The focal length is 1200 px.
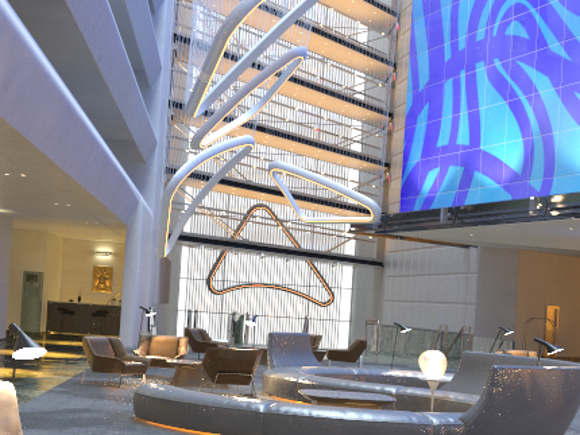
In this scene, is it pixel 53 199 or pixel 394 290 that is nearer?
pixel 53 199

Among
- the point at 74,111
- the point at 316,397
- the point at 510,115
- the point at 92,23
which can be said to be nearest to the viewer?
the point at 316,397

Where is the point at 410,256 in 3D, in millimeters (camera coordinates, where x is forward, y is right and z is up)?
(57752, 5682, -1889)

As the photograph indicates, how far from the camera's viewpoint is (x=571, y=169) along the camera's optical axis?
3403 centimetres

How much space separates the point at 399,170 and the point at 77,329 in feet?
81.8

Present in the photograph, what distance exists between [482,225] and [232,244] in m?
15.9

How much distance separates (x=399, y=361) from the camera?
35.8 meters

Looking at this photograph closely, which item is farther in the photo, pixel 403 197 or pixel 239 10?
pixel 403 197

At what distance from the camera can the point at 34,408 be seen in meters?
14.4

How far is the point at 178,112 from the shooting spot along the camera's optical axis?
47767mm

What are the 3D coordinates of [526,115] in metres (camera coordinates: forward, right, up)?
(36.42, 6.91, 2.98)

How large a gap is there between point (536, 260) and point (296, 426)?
126ft

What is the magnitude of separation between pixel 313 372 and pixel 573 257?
33814 millimetres

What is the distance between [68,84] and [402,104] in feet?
109

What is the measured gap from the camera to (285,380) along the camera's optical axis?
18.2 meters

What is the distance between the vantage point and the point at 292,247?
54.5 metres

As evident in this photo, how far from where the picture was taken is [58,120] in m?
17.0

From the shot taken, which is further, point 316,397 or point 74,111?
point 74,111

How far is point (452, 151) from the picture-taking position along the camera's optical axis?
40.5 metres

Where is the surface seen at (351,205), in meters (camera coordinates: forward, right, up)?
(59.33, 2.96, 0.57)

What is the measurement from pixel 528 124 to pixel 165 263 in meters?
19.8

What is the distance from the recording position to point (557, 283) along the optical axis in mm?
50997

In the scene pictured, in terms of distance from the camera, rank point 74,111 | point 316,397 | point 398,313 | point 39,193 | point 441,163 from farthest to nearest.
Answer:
point 398,313
point 441,163
point 39,193
point 74,111
point 316,397
